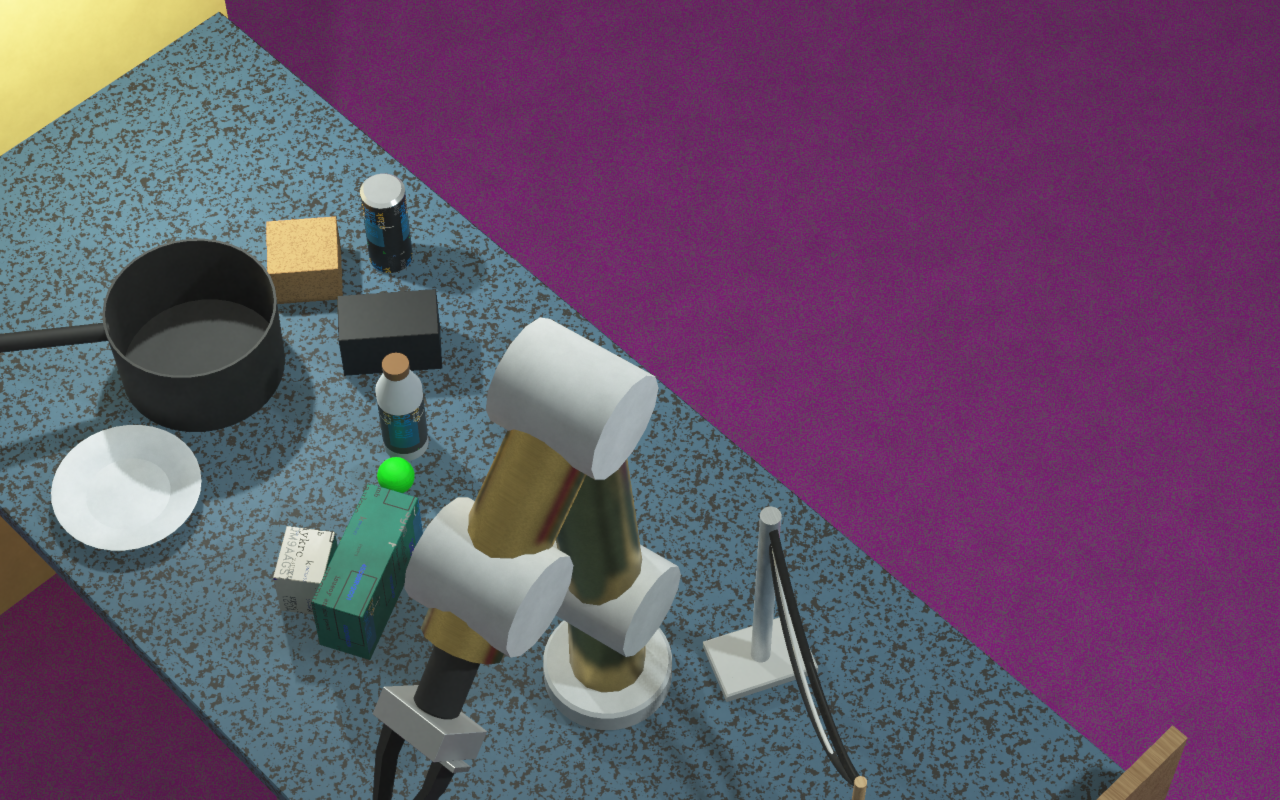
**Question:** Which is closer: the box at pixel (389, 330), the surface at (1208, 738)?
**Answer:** box at pixel (389, 330)

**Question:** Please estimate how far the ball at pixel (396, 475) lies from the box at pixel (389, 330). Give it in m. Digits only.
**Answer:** 0.18

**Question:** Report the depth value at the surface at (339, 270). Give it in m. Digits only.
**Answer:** 3.14

